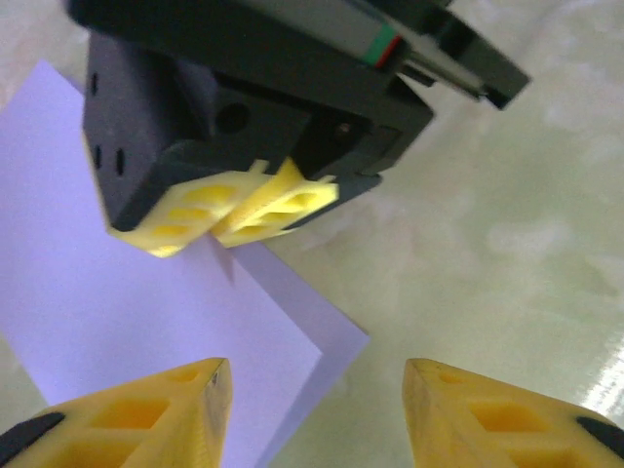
Please report the distance between the lens and the spot at x=127, y=232.
=> 8.7 centimeters
Of the two, the spot at x=79, y=360 and the spot at x=274, y=210, which is closest to the camera?
=> the spot at x=274, y=210
If I'm looking through this camera, how far away is the spot at x=346, y=147?
=> 8.0 centimeters
